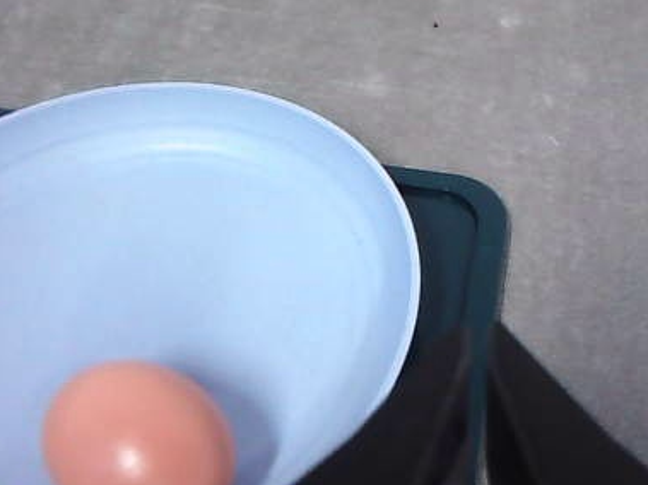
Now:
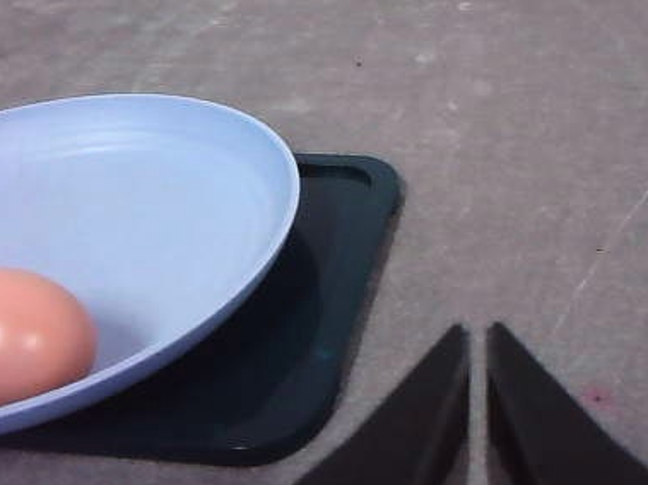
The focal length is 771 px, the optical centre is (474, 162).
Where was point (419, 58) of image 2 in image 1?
[504, 23]
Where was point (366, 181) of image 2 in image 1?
[471, 215]
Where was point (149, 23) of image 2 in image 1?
out of view
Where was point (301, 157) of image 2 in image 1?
[395, 175]
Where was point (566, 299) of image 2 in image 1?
out of view
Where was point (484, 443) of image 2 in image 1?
on the gripper
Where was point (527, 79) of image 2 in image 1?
[627, 65]
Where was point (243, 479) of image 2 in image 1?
out of view
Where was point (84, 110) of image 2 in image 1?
[149, 100]
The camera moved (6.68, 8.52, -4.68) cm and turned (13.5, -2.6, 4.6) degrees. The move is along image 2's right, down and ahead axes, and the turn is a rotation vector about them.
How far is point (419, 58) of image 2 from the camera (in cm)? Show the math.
Same point in image 1: (504, 23)
Lens distortion: small
Without the rotation = (504, 23) rotated by (-13.5, 2.6, -4.6) degrees = (535, 203)
Shift in y = 203 - 58 = 145 px
Pixels from centre = 203 - 162 = 41 px
Depth = (focal length · move down - pixels from centre · move ahead) / shift = (771 · 8.52 - 41 · (-4.68)) / 145 = (6568.92 - (-191.88)) / 145 = 6760.8 / 145 = 46.6 cm
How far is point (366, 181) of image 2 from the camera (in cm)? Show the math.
Same point in image 1: (471, 215)
Lens distortion: small
Without the rotation = (471, 215) rotated by (-13.5, 2.6, -4.6) degrees = (519, 403)
Shift in y = 403 - 181 = 222 px
Pixels from centre = 403 - 162 = 241 px
Depth = (focal length · move down - pixels from centre · move ahead) / shift = (771 · 8.52 - 241 · (-4.68)) / 222 = (6568.92 - (-1127.88)) / 222 = 7696.8 / 222 = 34.7 cm
